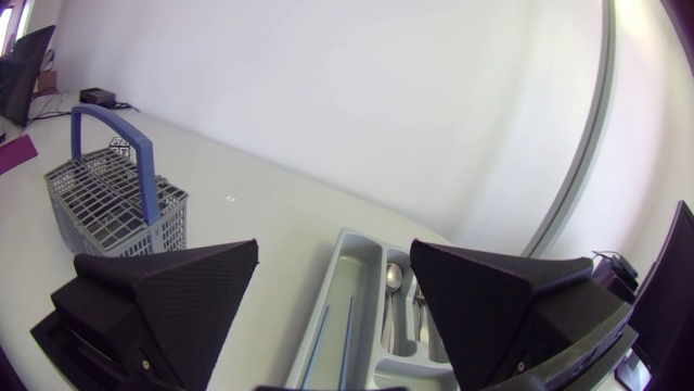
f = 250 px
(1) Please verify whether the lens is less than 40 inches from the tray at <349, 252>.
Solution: Yep
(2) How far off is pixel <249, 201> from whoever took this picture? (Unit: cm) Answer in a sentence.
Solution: The estimated depth of pixel <249, 201> from the camera is 53 centimetres.
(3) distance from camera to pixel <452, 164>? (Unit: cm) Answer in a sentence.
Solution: The depth of pixel <452, 164> is 69 centimetres.
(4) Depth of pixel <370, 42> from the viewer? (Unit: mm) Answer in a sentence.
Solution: The depth of pixel <370, 42> is 610 millimetres.
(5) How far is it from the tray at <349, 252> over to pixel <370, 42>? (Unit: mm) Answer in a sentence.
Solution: The tray at <349, 252> and pixel <370, 42> are 552 millimetres apart.
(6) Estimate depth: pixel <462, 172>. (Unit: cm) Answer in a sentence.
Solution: In camera coordinates, pixel <462, 172> has a depth of 70 centimetres.
